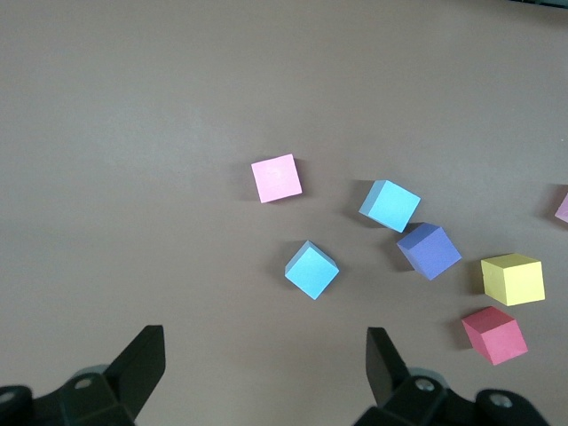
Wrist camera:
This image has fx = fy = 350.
Would it be wrong to say the gripper is to the left of the light blue block at (389,204) in the wrist camera image? No
If you ran np.fliplr on the photo, which side would the light blue block at (389,204) appear on, right or left? Left
